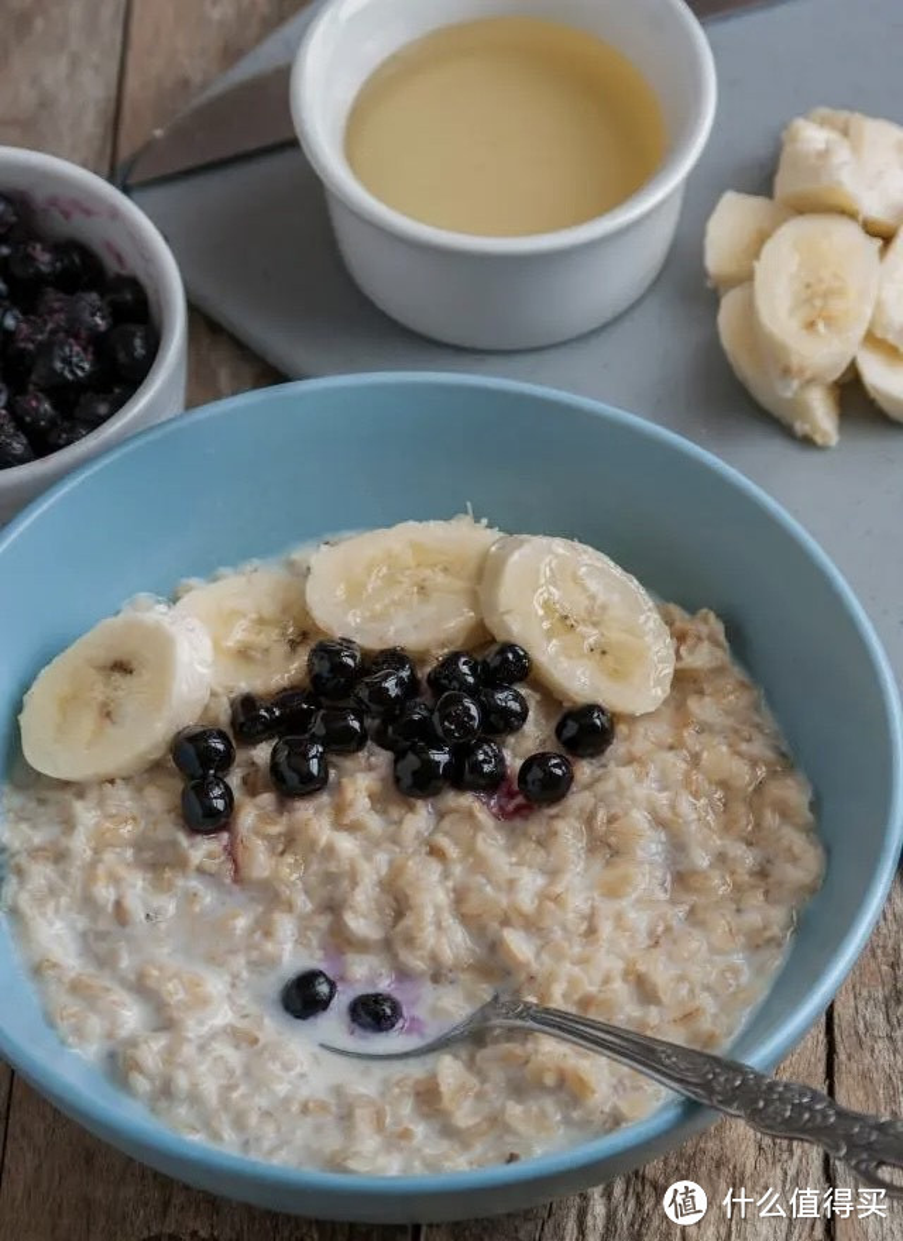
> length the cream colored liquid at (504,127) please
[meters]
About 0.069 m.
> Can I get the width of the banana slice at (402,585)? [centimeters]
About 3.3 cm.
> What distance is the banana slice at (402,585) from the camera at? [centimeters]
About 44.8 cm.
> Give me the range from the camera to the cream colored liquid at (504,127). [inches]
About 20.5 in.
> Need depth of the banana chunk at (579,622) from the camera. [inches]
About 17.5 in.
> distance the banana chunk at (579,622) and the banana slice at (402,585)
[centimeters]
About 3.4 cm.
